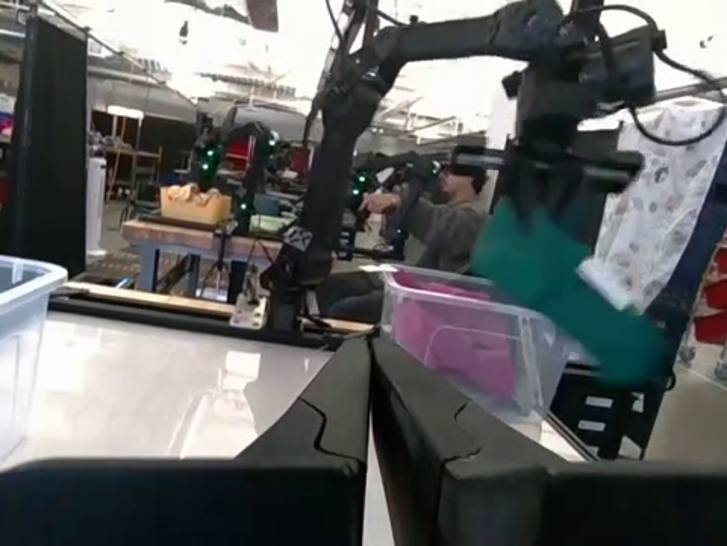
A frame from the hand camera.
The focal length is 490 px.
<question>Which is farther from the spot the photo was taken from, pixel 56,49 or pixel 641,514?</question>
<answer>pixel 56,49</answer>
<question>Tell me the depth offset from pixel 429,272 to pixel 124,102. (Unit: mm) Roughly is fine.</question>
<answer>~3627 mm</answer>
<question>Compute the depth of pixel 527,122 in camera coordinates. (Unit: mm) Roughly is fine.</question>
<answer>~512 mm</answer>
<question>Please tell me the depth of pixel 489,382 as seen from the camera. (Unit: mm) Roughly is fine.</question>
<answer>~632 mm</answer>
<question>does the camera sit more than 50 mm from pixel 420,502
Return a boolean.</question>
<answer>true</answer>
